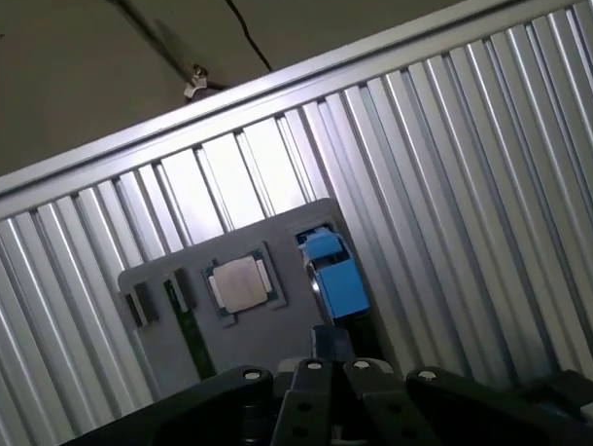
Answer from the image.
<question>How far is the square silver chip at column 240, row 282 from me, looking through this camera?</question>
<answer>Roughly 32.5 centimetres from the viewpoint.</answer>
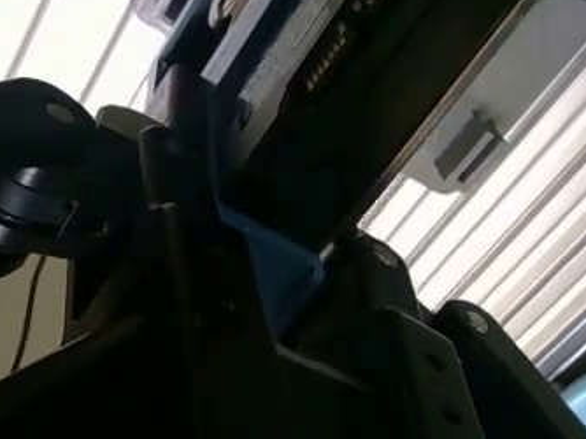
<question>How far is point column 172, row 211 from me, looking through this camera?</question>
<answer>Roughly 9.7 centimetres from the viewpoint.</answer>
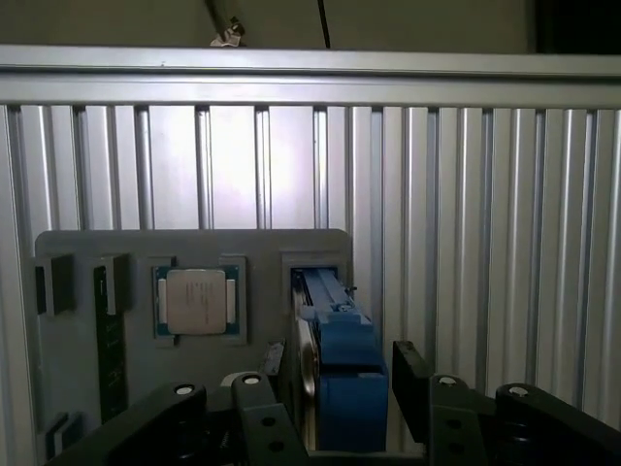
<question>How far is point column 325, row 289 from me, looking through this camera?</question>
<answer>Roughly 18.5 centimetres from the viewpoint.</answer>
